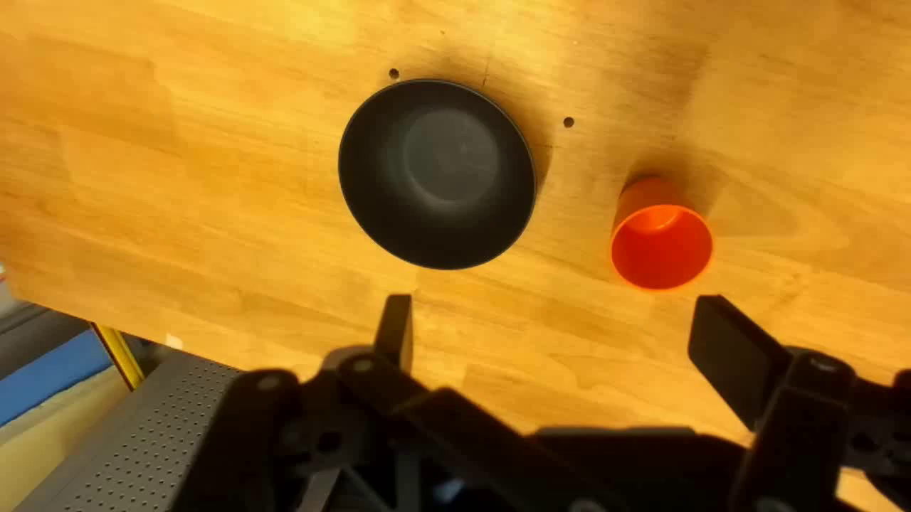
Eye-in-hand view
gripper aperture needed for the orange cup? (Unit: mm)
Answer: 89 millimetres
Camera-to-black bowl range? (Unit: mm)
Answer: 499 millimetres
